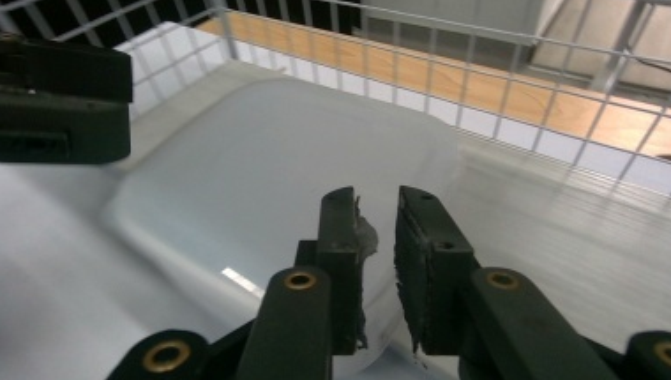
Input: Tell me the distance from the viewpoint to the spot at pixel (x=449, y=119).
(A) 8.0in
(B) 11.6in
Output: B
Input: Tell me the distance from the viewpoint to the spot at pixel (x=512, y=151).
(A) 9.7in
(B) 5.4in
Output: A
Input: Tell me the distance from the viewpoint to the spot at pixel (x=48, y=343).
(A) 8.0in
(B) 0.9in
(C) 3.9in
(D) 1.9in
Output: A
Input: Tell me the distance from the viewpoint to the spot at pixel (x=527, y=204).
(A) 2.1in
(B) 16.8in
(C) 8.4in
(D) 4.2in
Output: C
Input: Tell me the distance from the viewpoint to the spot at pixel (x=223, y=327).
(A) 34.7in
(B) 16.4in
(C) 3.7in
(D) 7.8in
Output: D
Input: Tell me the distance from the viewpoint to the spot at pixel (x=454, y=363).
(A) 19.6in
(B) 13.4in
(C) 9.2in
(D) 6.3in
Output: D
